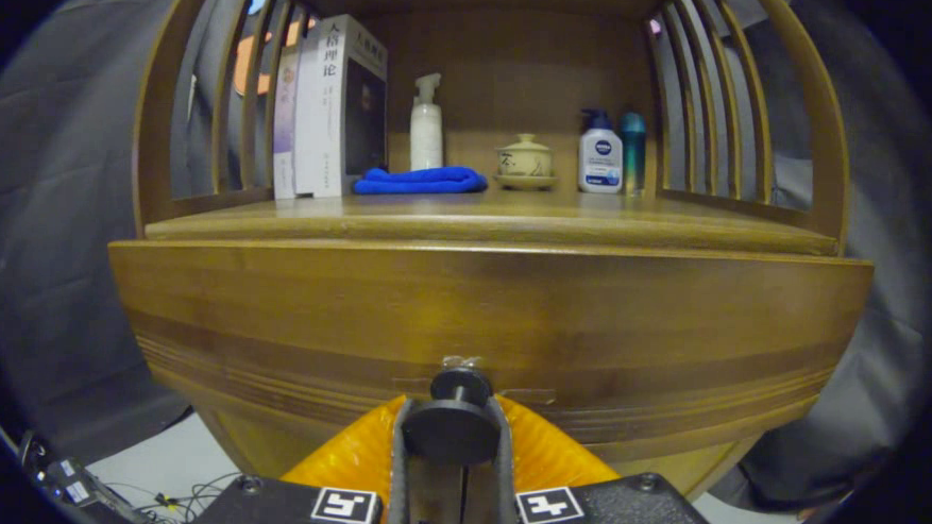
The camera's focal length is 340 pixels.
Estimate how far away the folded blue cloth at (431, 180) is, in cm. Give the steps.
Real span ≈ 14.7 cm
Endpoints: (355, 182), (484, 179)
Span in the image = sqrt((484 - 355)^2 + (182 - 179)^2) = 129 px
Depth = focal length * real span / span in the image = 340 * 14.7 / 129 = 38.7 cm
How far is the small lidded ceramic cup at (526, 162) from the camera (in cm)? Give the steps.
Real span ≈ 6.9 cm
Endpoints: (497, 162), (552, 162)
Span in the image = 552 - 497 = 55 px
Depth = focal length * real span / span in the image = 340 * 6.9 / 55 = 42.7 cm
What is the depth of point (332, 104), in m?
0.33
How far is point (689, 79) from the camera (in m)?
0.30
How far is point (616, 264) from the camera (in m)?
0.14
